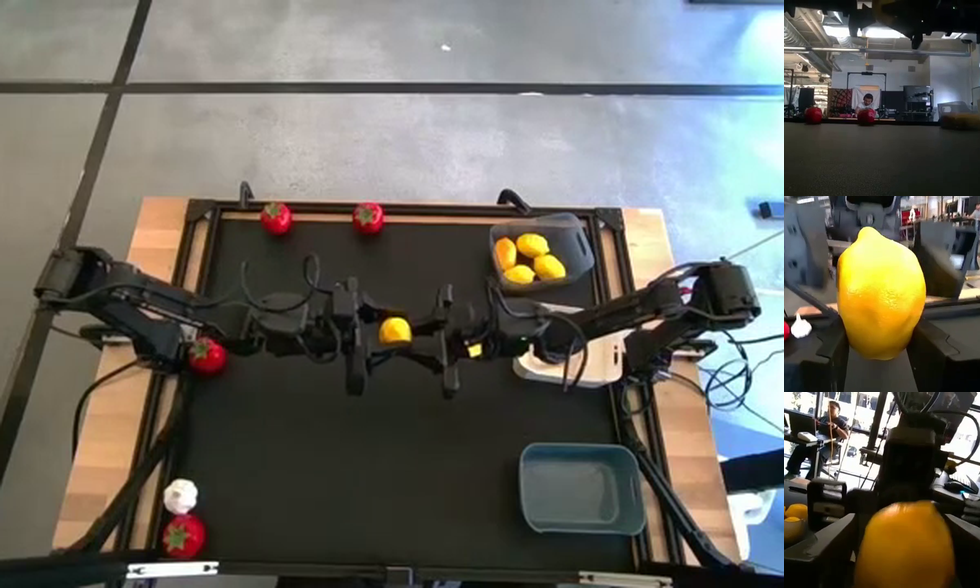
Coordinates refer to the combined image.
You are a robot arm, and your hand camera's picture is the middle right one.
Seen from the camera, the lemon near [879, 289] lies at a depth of 8.2 centimetres.
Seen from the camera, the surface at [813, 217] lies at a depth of 10.8 centimetres.
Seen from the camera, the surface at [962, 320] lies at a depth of 55.3 centimetres.
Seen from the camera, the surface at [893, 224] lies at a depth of 16.2 centimetres.
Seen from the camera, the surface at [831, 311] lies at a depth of 55.6 centimetres.
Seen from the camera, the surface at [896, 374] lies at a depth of 37.2 centimetres.
